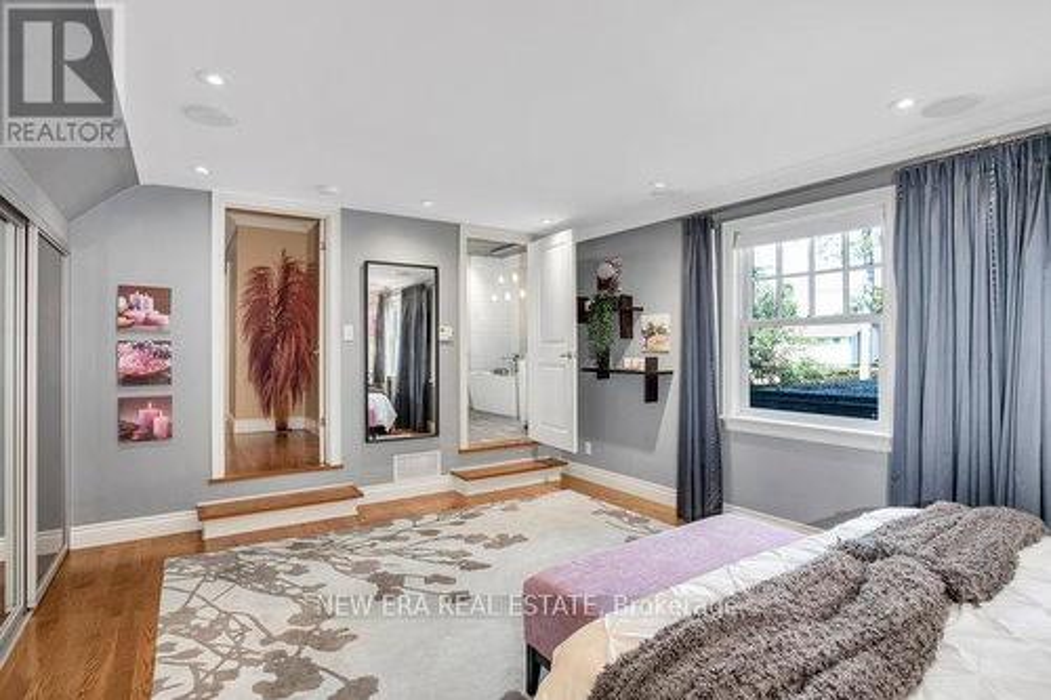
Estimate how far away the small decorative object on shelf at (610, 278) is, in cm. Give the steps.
Opposite edges: (608, 258), (608, 294)
True size ~ 34.1 cm
Size in pixels = 294 - 258 = 36 px
Focal length ~ 530 px
Depth = focal length * true size / size in pixels = 530 * 34.1 / 36 = 502.0 cm
